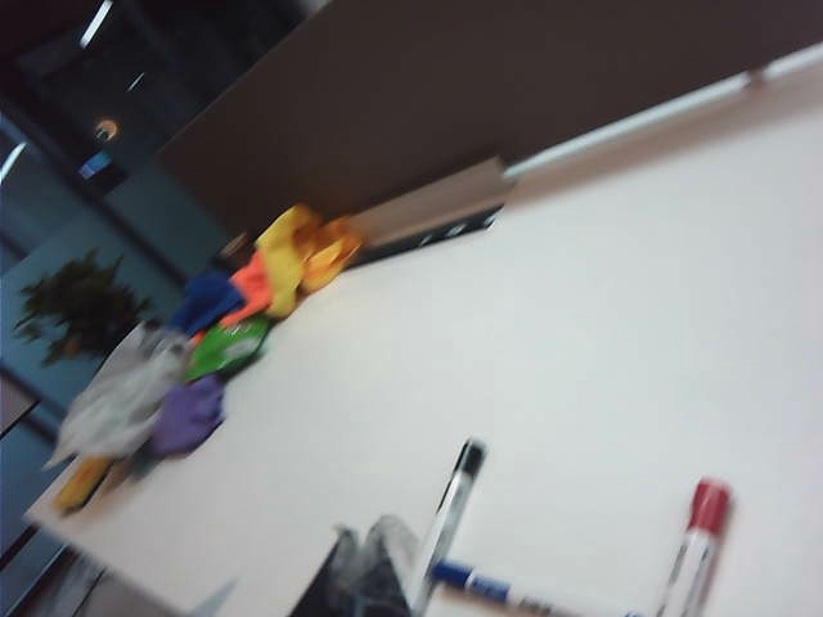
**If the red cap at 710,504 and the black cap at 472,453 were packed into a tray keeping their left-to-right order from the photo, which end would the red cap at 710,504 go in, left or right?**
right

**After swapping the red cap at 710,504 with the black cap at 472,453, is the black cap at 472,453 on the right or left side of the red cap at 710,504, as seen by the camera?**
right

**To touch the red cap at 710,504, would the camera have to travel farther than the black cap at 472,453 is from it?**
no

